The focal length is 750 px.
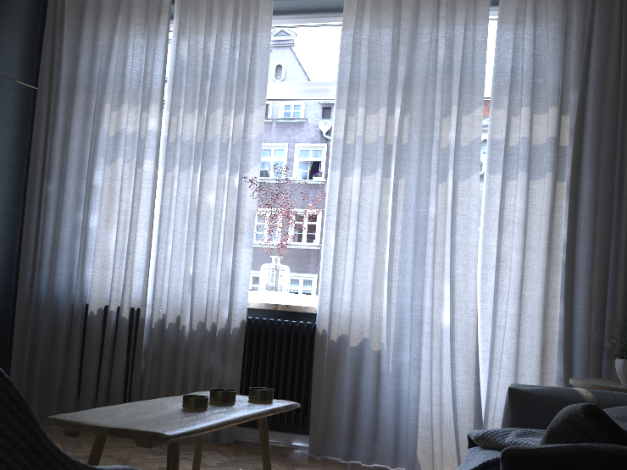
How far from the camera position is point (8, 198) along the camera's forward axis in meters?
5.11

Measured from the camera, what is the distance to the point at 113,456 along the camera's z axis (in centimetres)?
378

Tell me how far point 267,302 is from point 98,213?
4.08 ft

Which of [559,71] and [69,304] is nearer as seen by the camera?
[559,71]

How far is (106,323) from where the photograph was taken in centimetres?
472

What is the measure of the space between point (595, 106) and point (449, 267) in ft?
3.69

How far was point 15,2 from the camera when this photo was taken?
512cm

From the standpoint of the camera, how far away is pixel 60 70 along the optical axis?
5.07 metres

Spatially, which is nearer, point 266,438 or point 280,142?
point 266,438

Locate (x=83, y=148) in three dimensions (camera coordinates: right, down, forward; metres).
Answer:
(-1.47, -0.55, 4.91)

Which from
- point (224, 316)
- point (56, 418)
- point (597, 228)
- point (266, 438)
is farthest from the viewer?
point (224, 316)

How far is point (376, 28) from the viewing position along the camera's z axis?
4.30 metres

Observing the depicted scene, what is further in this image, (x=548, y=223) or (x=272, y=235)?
(x=272, y=235)

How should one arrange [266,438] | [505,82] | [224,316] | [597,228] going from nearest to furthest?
[266,438] < [597,228] < [505,82] < [224,316]

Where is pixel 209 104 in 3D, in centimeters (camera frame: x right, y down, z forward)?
(-62, -78, 458)

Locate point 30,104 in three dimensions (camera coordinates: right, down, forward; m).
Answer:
(-1.93, -0.89, 5.28)

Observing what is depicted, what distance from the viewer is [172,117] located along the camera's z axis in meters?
4.66

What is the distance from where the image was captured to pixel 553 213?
3858 mm

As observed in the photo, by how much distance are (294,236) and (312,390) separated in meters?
1.04

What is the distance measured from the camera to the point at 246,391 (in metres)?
4.40

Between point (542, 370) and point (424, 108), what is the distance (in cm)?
154

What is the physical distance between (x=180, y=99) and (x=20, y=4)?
140 cm

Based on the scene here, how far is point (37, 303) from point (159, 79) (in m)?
1.64
